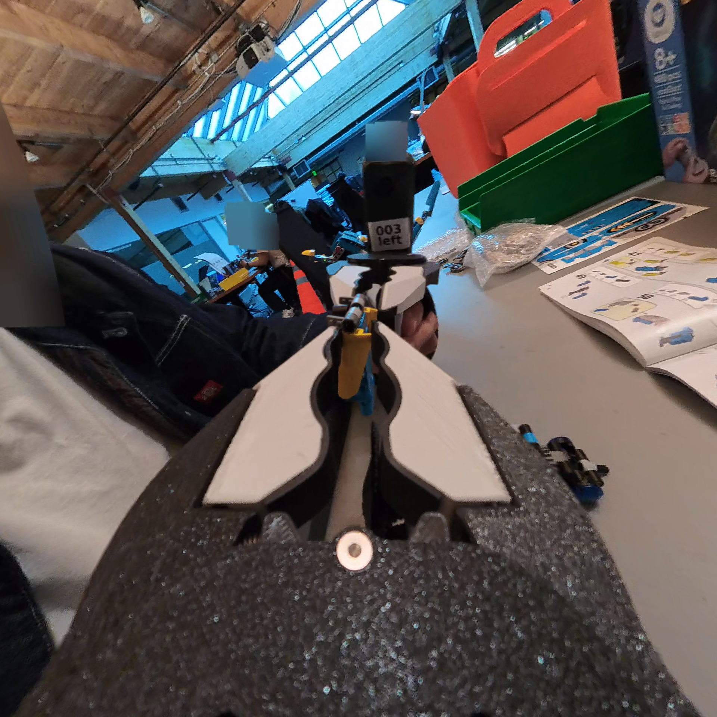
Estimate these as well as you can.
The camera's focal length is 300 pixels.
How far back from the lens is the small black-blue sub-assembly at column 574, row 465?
Close to 0.191m.
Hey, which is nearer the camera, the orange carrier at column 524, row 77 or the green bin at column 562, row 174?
The green bin, by the look of it.
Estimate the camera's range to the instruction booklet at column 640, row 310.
The instruction booklet at column 640, row 310 sits about 0.251m away.
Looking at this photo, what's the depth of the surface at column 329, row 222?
Estimated at 3.859m.
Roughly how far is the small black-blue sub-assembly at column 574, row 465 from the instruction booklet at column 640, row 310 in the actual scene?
Just about 0.157m.
